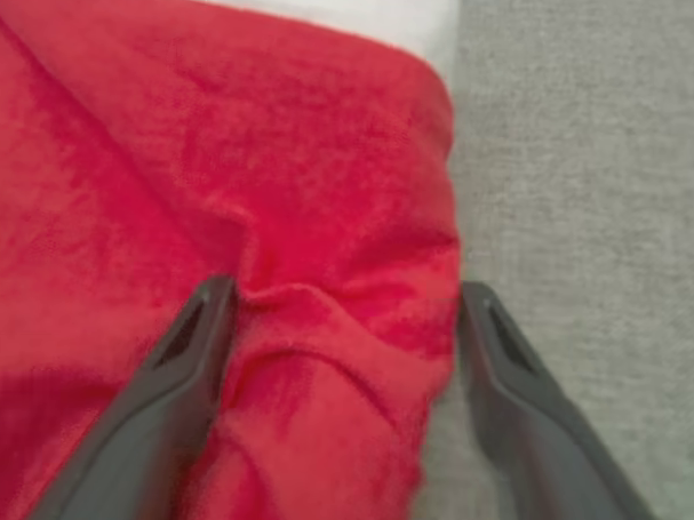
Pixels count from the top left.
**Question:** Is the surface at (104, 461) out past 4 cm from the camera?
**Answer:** Yes.

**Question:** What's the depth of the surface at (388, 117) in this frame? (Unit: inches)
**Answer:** It's 3.5 in away.

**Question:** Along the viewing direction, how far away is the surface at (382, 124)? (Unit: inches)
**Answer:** Depth: 3.6 in.

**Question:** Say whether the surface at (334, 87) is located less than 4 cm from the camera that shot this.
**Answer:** No.

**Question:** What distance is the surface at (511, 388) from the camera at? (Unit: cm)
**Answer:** Around 7.9 cm.

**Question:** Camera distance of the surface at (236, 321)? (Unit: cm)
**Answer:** That's 9.2 cm.

